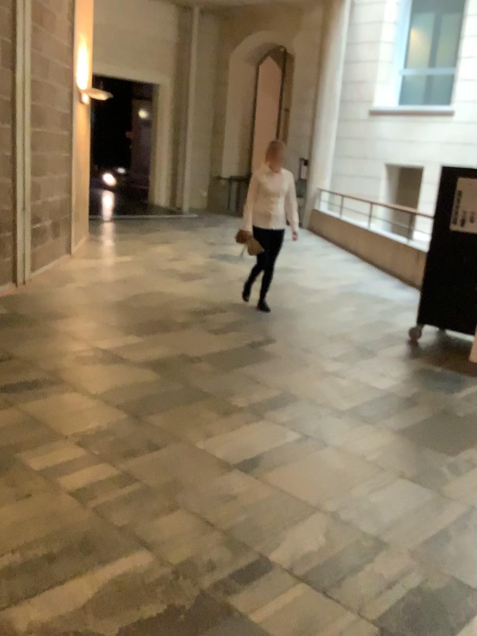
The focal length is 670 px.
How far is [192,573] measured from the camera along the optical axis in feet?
7.84

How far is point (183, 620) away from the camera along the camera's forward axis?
2146 mm

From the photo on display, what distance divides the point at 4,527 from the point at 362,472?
171 centimetres

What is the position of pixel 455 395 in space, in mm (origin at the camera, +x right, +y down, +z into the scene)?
(1496, 532, 4591)

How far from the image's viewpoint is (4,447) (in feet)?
10.7

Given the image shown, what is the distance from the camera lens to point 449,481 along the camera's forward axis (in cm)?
331

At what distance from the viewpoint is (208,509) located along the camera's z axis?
2.85m

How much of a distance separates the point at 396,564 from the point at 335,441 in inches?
45.4

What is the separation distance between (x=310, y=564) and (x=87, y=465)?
3.94ft

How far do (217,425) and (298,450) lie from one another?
499 mm

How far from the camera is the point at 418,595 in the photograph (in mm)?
2381

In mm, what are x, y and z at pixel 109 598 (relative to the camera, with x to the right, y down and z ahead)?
(-435, 947, 2224)

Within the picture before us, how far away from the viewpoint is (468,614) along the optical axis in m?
2.31

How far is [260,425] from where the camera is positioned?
3.80 meters

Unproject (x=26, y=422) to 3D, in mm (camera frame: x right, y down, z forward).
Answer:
(-1149, 568, 3578)

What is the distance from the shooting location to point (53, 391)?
4056mm
